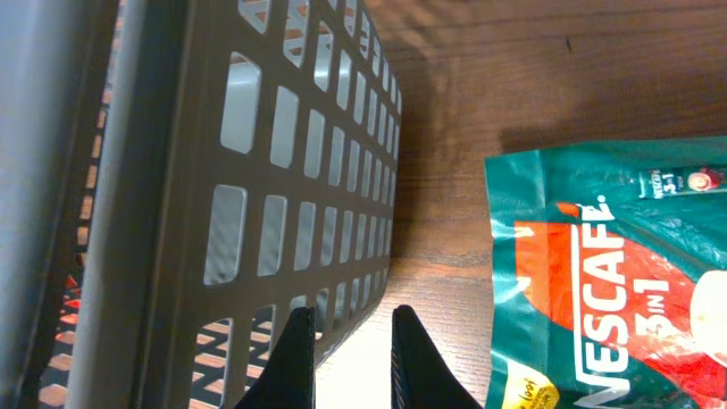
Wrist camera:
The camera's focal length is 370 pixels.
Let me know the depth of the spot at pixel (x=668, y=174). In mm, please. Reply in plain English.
The z-distance from the camera to the spot at pixel (x=668, y=174) is 192 mm.
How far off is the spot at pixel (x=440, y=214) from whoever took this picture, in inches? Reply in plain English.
The z-distance from the camera to the spot at pixel (x=440, y=214) is 12.2 in.
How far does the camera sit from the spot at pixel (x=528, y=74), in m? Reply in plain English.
From the viewpoint of this photo, the spot at pixel (x=528, y=74) is 0.295 m away.
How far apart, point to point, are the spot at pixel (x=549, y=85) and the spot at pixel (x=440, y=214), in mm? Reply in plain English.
Straight-line distance, the spot at pixel (x=549, y=85) to the spot at pixel (x=440, y=214): 132 mm.
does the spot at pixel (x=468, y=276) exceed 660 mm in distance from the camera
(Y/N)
N
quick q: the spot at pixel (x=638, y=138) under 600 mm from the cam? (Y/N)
Y
